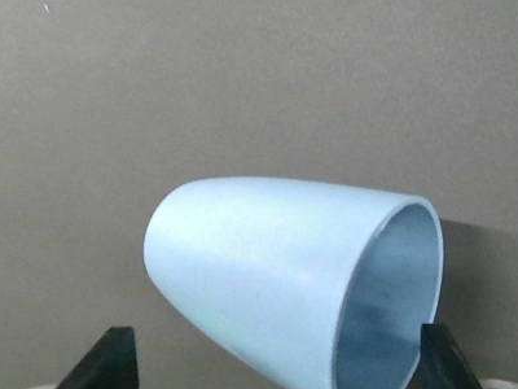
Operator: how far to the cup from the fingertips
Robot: Around 0.037 metres.
